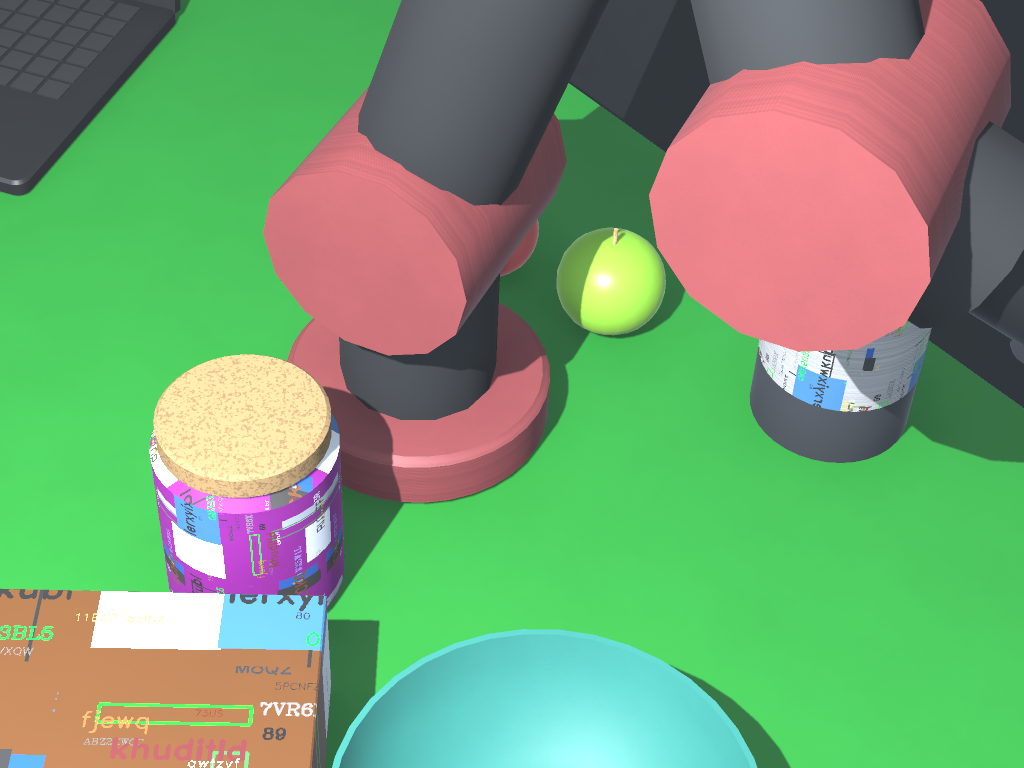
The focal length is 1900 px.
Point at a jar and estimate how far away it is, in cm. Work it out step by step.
Location: (249, 480)
Edges: (241, 355), (250, 593)
Apparent span = sqrt((250 - 241)^2 + (593 - 355)^2) = 238 px
True span: about 11.3 cm
Depth = focal length * true span / apparent span = 1900 * 11.3 / 238 = 90.2 cm
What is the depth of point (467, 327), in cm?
96.2
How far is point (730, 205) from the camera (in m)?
0.702
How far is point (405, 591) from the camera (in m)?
0.961
